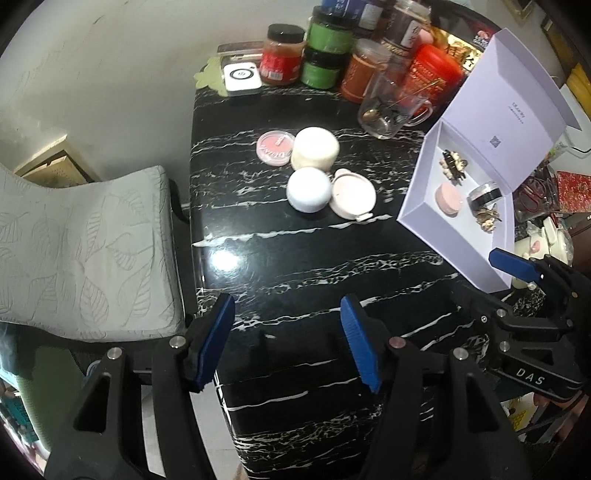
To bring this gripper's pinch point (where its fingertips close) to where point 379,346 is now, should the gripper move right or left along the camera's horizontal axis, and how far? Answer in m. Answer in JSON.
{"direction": "right", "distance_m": 0.034}

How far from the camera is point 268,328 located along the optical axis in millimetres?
208

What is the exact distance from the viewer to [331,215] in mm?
253

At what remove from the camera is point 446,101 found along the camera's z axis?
27.3 cm

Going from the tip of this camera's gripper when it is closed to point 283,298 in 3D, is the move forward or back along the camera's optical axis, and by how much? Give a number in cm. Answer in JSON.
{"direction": "forward", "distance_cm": 8.9}

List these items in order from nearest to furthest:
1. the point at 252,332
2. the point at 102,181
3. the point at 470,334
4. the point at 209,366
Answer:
the point at 209,366
the point at 252,332
the point at 470,334
the point at 102,181

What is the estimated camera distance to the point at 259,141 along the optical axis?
0.258 metres

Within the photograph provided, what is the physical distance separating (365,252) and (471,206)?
0.235 meters

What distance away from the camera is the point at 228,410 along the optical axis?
17.7 centimetres

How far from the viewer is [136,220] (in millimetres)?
476

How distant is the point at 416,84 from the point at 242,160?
0.320 m

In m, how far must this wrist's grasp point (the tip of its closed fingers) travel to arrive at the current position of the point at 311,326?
0.100

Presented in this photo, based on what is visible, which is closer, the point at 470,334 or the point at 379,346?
the point at 379,346

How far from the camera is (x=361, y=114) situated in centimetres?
29.1

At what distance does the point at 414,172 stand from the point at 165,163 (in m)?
0.626

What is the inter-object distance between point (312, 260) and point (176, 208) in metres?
0.692

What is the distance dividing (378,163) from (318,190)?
0.420 ft

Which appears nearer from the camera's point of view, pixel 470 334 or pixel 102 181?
pixel 470 334

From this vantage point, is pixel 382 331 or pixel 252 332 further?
pixel 252 332

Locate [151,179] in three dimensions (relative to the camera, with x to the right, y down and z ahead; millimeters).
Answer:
(-370, -164, 517)

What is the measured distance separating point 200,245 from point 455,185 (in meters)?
0.393

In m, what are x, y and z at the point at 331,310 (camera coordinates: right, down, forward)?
(0.043, 0.071, 0.222)

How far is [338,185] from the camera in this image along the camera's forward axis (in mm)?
247

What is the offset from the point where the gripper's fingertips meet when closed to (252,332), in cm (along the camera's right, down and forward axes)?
(-3.5, 5.4, 7.5)

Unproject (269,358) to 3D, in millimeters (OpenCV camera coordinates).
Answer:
(-20, 114, 200)

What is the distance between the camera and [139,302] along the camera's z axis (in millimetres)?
426

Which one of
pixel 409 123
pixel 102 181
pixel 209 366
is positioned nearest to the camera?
pixel 209 366
